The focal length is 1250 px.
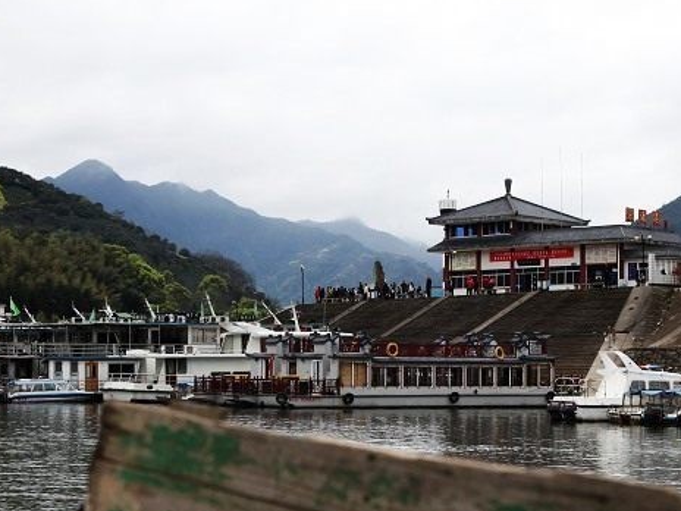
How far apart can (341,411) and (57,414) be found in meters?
12.3

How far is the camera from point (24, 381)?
59.1m

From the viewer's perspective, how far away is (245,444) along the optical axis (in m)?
2.54

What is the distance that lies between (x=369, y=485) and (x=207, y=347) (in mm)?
59692

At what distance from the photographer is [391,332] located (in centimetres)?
7633

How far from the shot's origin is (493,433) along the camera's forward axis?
39.6 meters

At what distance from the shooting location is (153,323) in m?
62.9

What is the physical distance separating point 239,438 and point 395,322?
76.6 meters

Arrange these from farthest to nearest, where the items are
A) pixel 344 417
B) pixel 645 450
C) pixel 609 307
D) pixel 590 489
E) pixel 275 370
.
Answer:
1. pixel 609 307
2. pixel 275 370
3. pixel 344 417
4. pixel 645 450
5. pixel 590 489

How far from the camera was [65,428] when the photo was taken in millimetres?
40148

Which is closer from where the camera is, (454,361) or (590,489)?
(590,489)

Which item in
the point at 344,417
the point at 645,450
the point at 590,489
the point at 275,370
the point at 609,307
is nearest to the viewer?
the point at 590,489

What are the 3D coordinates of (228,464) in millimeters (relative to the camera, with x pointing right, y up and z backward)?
(-233, -434, -2561)

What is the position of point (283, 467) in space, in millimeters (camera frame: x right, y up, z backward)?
(-113, -427, -2490)

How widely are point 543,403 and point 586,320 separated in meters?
14.3

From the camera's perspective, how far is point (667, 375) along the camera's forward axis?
48594 mm

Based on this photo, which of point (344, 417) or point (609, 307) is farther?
point (609, 307)

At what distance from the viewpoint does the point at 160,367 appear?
196 feet

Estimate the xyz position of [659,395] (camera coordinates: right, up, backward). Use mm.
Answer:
(11426, -5052, -45273)

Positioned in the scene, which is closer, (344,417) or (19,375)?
(344,417)

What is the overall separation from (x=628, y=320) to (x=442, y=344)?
44.3ft

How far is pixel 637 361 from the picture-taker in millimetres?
59437

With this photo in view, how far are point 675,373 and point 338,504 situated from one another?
5175 centimetres
